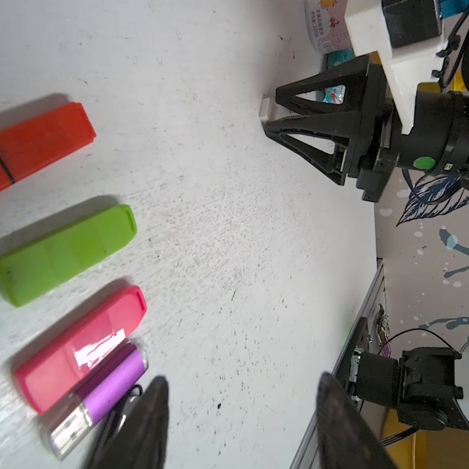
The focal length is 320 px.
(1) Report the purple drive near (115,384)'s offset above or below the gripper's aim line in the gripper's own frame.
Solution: 1.9 in down
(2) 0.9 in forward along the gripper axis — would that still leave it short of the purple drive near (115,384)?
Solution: Yes
